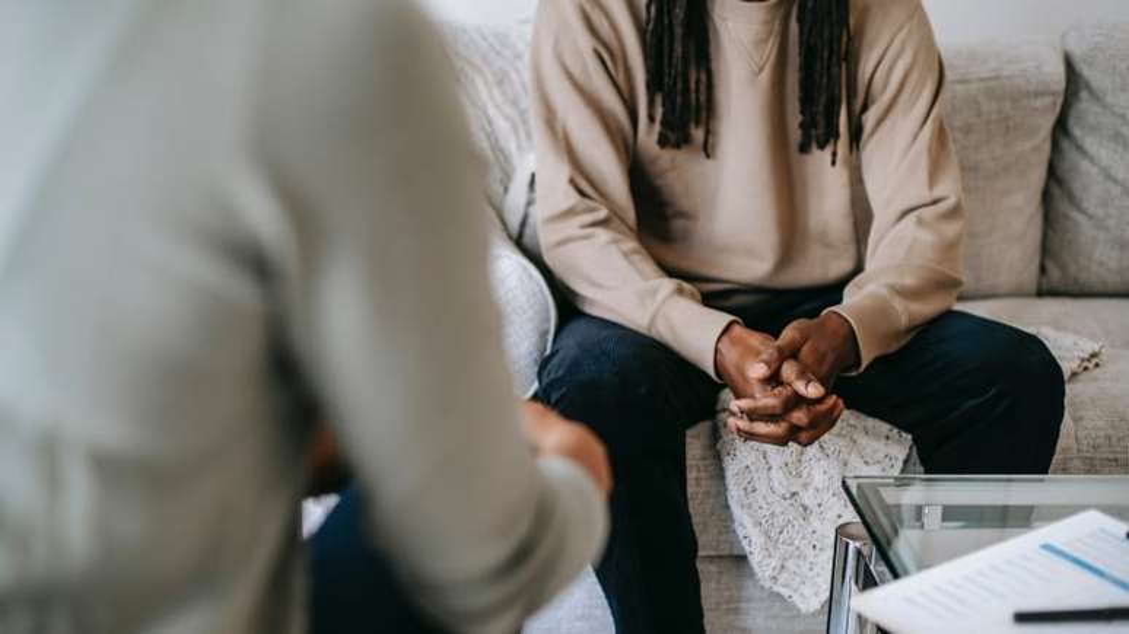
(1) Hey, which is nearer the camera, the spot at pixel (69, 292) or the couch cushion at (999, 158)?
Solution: The spot at pixel (69, 292)
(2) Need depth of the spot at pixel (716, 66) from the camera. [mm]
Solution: 2680 mm
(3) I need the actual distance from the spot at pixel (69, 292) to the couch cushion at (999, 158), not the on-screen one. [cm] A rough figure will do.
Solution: 202 cm
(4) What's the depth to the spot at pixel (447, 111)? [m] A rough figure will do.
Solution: 1.43 m
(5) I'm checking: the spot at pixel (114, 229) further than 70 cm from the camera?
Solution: Yes
